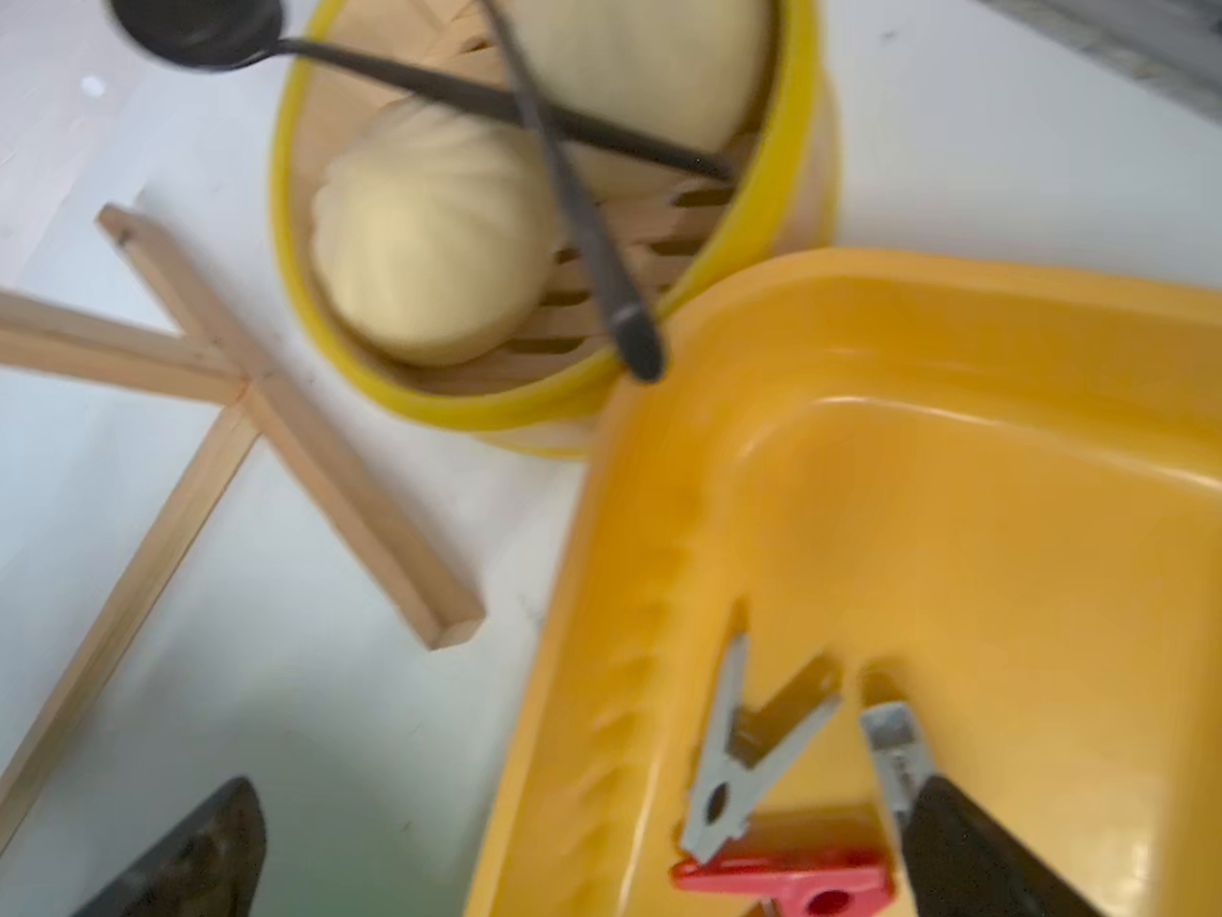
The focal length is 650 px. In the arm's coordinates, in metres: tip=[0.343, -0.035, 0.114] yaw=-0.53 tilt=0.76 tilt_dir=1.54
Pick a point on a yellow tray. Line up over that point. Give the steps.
Yellow tray: pixel (1151, 520)
Where the gripper would land: (721, 703)
Error right in the picture: about 0.099 m
Error up in the picture: about 0.044 m
Picture right, in the arm's axes = (cos(yaw), sin(yaw)) = (cos(-0.53), sin(-0.53)) = (0.863, -0.506)
Picture up, in the arm's axes = (-sin(yaw), cos(yaw)) = (0.506, 0.863)
Move = error right * picture right + error up * picture up = 0.099 * (0.863, -0.506) + 0.044 * (0.506, 0.863) = (0.108, -0.012) m
Target = tip + move = (0.343, -0.035) + (0.108, -0.012) = (0.451, -0.047) m
Length of the move = sqrt(0.108^2 + (-0.012)^2) = 0.109 m
Lined up to begin with (within 0.02 m)? 0.109 >= 0.02, so no
